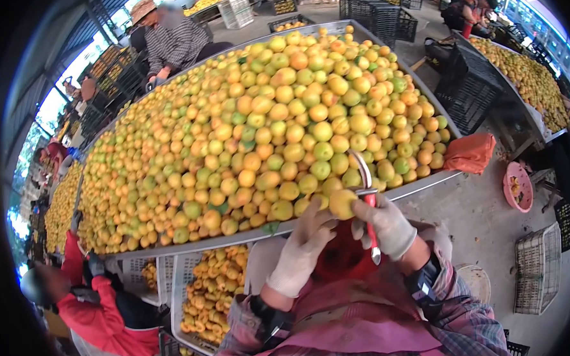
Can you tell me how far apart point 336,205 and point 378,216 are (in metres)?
0.065

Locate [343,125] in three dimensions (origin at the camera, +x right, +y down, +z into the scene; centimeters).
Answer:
(14.1, -12.8, 45.5)

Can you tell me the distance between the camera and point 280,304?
26.6 cm

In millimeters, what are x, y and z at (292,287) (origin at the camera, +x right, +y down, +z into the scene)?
(9, 166, 265)

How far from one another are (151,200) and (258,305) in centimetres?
55.4

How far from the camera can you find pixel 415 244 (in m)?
0.240

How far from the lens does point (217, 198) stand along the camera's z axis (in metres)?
0.506

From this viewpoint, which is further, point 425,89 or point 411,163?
point 425,89

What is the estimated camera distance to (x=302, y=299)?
409mm

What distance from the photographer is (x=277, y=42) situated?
0.463m

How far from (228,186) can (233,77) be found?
32.4 centimetres

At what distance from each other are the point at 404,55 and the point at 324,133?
1617 mm

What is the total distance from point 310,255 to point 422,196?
856 mm

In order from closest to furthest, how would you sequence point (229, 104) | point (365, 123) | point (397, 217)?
point (397, 217), point (365, 123), point (229, 104)

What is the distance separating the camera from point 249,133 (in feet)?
1.701

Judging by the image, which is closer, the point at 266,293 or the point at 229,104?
the point at 266,293

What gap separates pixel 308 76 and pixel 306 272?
447 mm

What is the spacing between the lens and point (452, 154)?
405 millimetres

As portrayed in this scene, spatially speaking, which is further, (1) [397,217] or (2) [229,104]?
(2) [229,104]

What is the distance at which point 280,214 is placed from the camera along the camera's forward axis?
45.1cm

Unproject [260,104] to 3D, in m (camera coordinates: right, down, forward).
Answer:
(-0.060, -0.174, 0.443)

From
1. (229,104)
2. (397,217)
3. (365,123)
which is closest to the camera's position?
(397,217)

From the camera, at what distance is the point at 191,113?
0.649 metres
